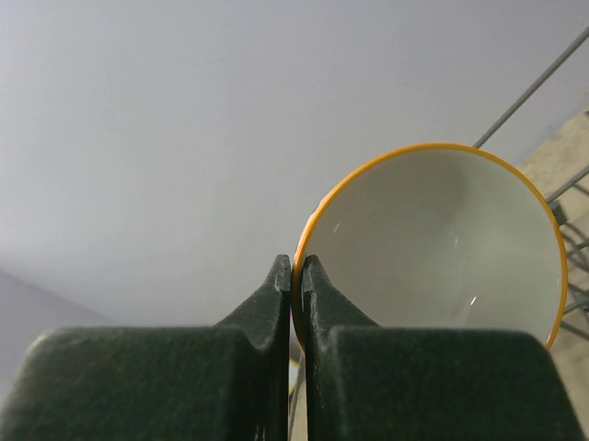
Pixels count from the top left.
- please estimate depth for pixel 93,21
In mm, please.
- 464 mm.
- How much distance separates the camera from pixel 473,375? In mm, please.
- 32 mm.
- Work out how far pixel 179,85 is from the camera's viewpoint. In mm, please.
- 504 mm.
- Report the depth value at pixel 156,104. In mm, please.
- 528 mm.
- Distance of pixel 506,51 relative to pixel 473,375? In mm, please.
- 477 mm.
- i need the depth for pixel 91,273
In mm, please.
- 849 mm.
- Measure the straight-line distance from pixel 156,104 to pixel 179,85. In mm, please.
- 51 mm.
- Find the real distance, not the image one, between pixel 93,21 and pixel 91,273. In mm, please.
- 586 mm.
